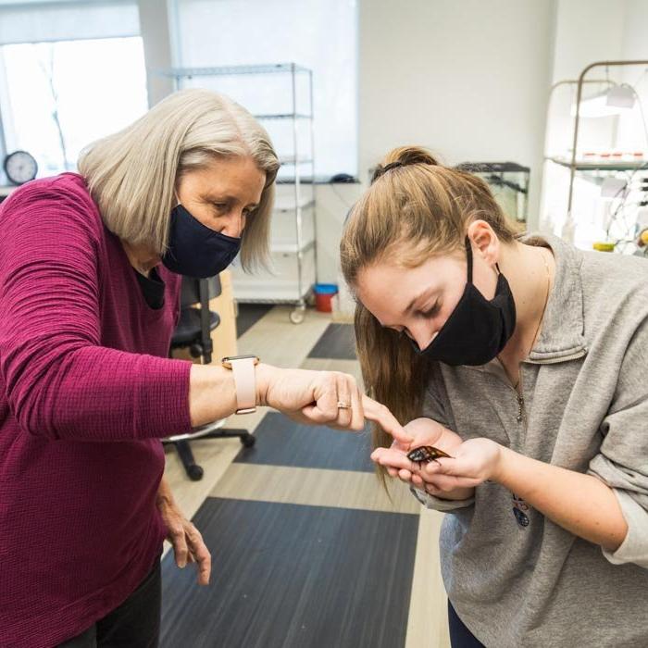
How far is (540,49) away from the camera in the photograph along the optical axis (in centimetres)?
439

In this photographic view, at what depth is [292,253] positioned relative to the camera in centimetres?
499

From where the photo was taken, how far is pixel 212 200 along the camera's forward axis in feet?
3.38

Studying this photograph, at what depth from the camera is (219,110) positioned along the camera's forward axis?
3.26ft

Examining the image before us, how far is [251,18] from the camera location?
189 inches

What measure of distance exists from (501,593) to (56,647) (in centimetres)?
67

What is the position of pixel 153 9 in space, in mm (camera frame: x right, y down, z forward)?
(-1341, -2468, 4836)

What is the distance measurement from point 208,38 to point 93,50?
1023mm

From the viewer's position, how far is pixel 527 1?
4.32 m

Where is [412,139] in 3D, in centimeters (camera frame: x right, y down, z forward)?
(69, -145, 482)

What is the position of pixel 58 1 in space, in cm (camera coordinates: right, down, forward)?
(-216, -263, 502)

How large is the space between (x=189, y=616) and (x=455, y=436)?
131 centimetres

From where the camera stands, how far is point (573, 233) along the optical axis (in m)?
2.70

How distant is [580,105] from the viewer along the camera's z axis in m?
3.03

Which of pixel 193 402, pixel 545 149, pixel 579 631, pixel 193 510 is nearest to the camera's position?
pixel 193 402

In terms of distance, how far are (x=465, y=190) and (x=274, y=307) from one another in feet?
14.6

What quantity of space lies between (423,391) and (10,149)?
573 centimetres

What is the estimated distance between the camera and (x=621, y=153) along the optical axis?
102 inches

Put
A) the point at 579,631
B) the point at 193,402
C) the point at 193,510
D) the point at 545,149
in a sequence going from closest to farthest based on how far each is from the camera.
the point at 193,402, the point at 579,631, the point at 193,510, the point at 545,149

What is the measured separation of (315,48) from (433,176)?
14.5 ft

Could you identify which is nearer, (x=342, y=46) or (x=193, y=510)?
(x=193, y=510)

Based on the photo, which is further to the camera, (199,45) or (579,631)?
(199,45)

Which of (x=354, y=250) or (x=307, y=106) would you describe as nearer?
(x=354, y=250)
